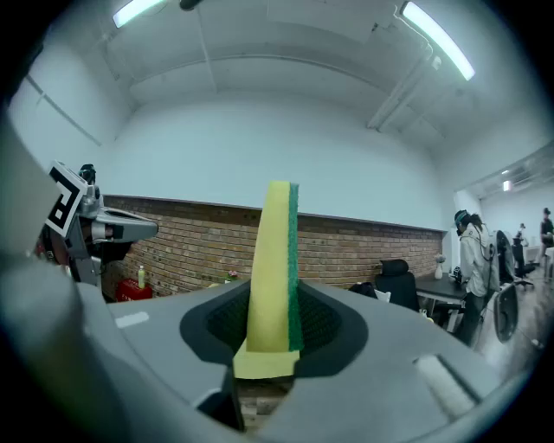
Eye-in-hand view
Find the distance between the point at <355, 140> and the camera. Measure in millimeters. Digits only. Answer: 1273
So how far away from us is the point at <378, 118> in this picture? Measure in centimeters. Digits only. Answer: 120.2
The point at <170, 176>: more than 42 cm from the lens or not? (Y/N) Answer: Y
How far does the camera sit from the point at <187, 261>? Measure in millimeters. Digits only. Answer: 1020
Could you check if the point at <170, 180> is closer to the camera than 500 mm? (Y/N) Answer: N
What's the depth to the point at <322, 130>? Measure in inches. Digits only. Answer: 48.9
